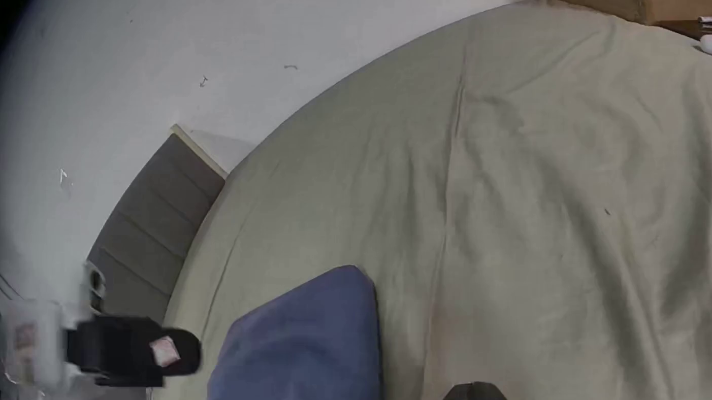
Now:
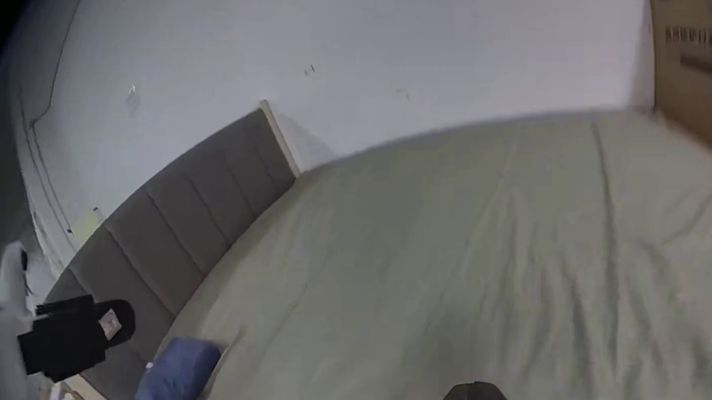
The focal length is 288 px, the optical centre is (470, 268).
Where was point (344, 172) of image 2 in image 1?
[258, 156]
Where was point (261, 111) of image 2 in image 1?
[175, 135]
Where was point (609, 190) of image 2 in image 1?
[465, 70]
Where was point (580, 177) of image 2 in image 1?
[440, 72]
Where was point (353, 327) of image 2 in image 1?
[253, 269]
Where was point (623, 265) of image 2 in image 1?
[463, 123]
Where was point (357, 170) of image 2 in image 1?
[267, 150]
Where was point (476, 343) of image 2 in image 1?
[328, 239]
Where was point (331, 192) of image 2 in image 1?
[247, 177]
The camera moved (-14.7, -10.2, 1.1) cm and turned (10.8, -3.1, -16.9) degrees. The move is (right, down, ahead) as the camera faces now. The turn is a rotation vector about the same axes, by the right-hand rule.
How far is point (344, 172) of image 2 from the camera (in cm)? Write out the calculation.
Match in image 1: (258, 156)
Lens distortion: too large to triangulate
Estimated depth ≈ 87.7 cm
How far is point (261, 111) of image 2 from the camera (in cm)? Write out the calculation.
Match in image 1: (175, 135)
Lens distortion: too large to triangulate
Estimated depth ≈ 85.5 cm
